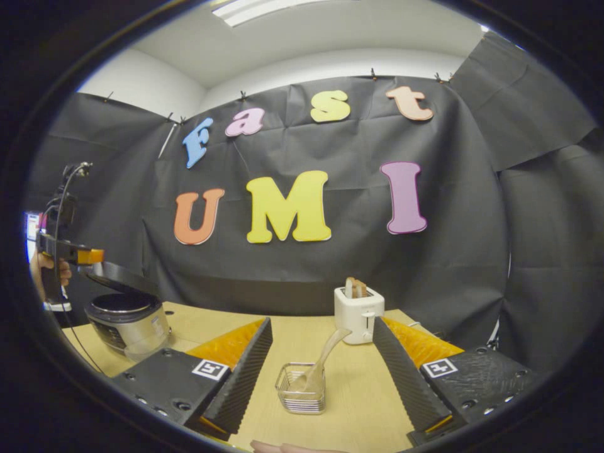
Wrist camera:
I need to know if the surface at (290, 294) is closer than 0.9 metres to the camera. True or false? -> true
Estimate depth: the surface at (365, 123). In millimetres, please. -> 594 millimetres
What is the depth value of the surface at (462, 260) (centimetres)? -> 46.8 centimetres
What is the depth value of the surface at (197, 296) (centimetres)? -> 75.1 centimetres
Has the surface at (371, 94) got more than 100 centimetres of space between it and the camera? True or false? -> false
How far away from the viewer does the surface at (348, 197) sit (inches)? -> 24.2 inches
